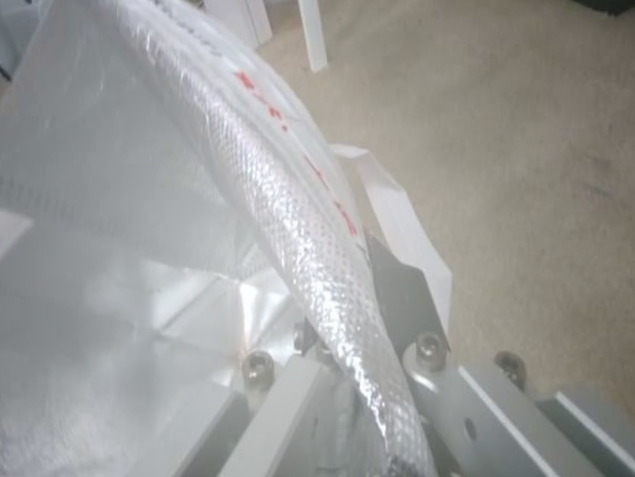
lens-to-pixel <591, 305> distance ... 0.488 metres
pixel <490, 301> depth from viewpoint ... 0.531 metres
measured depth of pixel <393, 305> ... 0.111 metres
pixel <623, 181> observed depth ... 0.582 metres
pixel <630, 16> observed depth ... 0.794 metres
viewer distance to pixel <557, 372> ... 0.450 metres
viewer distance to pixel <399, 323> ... 0.107 metres
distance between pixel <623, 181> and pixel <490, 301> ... 0.290 metres
